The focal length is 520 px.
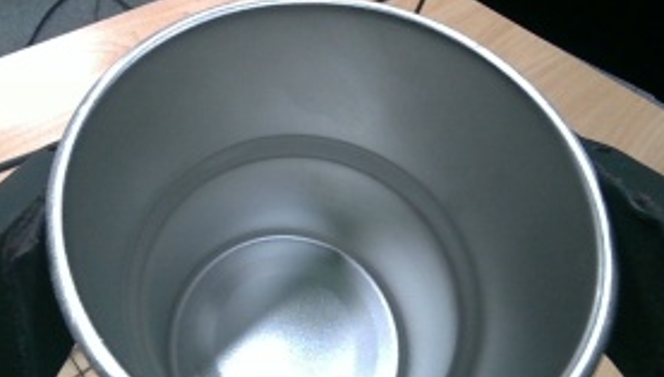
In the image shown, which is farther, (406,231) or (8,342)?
(406,231)

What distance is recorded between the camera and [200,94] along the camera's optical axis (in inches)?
3.45

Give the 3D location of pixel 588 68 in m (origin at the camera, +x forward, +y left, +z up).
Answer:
(0.518, -0.247, 0.116)

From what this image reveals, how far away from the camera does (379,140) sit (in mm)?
101

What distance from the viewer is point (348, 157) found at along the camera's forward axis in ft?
0.34

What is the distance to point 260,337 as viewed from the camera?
10.7 centimetres

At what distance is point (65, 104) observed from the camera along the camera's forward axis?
375 mm

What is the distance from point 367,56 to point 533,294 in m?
0.05

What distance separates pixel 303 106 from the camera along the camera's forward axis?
0.10 m

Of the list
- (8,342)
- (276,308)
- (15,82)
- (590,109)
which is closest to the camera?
(8,342)

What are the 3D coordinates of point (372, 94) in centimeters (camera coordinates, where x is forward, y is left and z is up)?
(9.6, -0.7, 1.7)

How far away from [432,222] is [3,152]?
340 mm

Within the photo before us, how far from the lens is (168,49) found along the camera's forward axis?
0.08m

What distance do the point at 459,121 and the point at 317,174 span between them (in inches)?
1.18

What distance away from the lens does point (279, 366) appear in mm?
106

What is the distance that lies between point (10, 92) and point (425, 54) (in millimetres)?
386

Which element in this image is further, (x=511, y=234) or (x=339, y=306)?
(x=339, y=306)

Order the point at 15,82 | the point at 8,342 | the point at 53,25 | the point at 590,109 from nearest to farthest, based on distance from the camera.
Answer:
the point at 8,342, the point at 15,82, the point at 590,109, the point at 53,25

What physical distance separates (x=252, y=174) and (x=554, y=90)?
449mm

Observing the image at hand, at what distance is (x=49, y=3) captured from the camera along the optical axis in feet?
4.81

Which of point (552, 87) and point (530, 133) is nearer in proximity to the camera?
point (530, 133)

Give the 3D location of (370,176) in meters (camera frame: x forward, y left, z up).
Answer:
(0.105, -0.007, 0.002)

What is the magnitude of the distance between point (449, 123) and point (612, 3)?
1005 mm
